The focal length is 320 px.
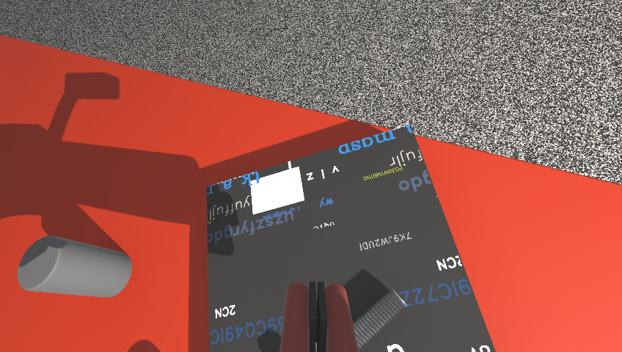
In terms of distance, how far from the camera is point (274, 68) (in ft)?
5.305

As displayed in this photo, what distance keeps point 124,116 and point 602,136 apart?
133.3cm

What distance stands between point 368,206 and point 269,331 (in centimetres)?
10.3

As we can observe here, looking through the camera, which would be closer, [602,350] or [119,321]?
[602,350]

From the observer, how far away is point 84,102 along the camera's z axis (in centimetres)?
43.6

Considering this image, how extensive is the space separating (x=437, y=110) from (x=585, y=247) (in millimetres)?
1138

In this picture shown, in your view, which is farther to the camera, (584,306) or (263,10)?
(263,10)

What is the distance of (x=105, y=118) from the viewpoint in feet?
1.338

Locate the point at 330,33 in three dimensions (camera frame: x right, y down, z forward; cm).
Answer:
(9.6, -70.3, 159.8)

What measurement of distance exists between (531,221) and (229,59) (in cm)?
177.0

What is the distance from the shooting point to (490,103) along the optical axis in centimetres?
120.3

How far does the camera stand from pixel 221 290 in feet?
0.750

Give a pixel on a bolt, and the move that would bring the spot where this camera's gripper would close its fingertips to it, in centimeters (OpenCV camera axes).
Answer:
(377, 318), offset (3.5, 2.6, 4.5)

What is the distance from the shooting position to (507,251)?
0.216m

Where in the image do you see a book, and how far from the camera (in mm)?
[345, 239], 217 mm

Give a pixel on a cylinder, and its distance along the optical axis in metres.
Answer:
(73, 268), 0.250 metres

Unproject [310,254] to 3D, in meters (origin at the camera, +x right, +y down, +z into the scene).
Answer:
(0.000, 0.053, 0.220)

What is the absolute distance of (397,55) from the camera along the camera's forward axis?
1.421 metres

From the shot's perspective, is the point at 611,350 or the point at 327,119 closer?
the point at 611,350

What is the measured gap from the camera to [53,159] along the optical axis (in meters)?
0.406
